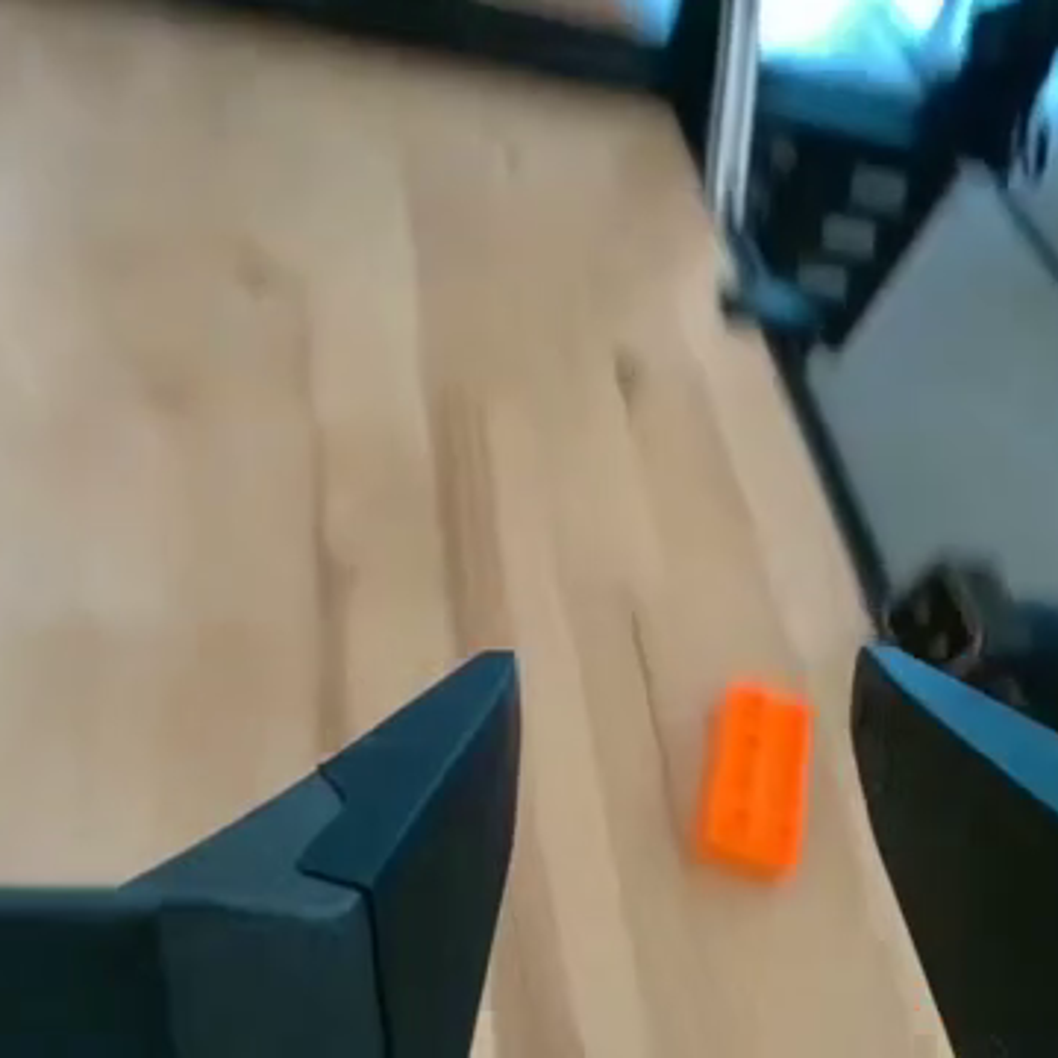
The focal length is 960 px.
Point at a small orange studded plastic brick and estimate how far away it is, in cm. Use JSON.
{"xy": [750, 821], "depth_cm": 32.4}
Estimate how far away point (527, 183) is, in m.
0.54
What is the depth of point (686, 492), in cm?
43.0
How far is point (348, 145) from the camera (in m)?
0.51
